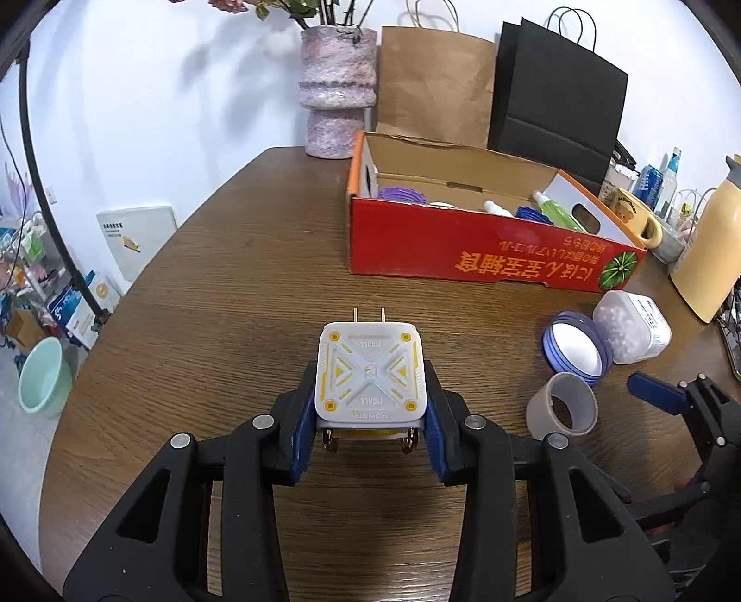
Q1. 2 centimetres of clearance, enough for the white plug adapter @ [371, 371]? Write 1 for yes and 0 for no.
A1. 0

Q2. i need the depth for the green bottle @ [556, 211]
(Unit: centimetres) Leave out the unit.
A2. 32.6

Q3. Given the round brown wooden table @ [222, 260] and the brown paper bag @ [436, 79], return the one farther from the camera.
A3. brown paper bag

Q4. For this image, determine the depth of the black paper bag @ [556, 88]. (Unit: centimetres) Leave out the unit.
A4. 30.7

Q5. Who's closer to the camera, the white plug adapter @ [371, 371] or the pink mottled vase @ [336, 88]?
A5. white plug adapter

